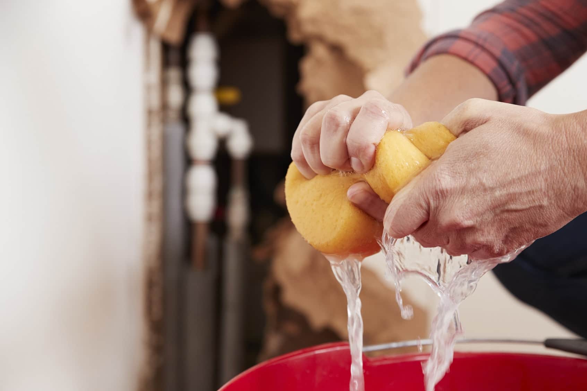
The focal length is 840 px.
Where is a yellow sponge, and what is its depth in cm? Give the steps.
Position in the image: (384, 179)
Edge pixels: (301, 234), (446, 129)
Size in pixels = √((446 - 301)² + (234 - 129)²) = 179 px
Physical size ≈ 11.0 cm
Depth = focal length × physical size / size in pixels = 840 × 11.0 / 179 = 51.6 cm
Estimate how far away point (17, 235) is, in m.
0.72
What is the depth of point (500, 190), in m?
0.47
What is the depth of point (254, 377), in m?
0.54
